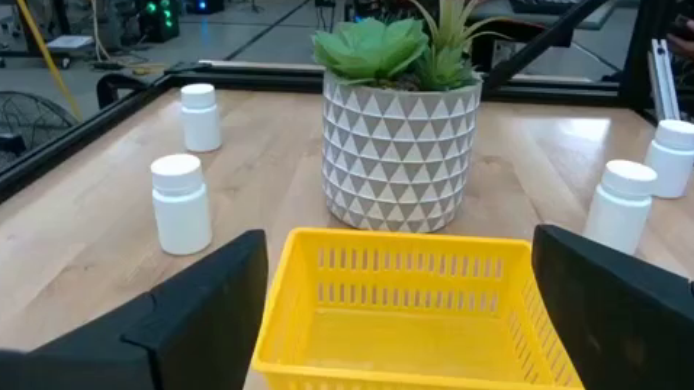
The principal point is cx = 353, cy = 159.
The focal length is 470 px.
Input: Express the bottle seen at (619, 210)'s location in a fingertip-centered frame whose axes match the camera (x right, y up, z backward). Units: millimetres.
Output: (192, -18, -246)
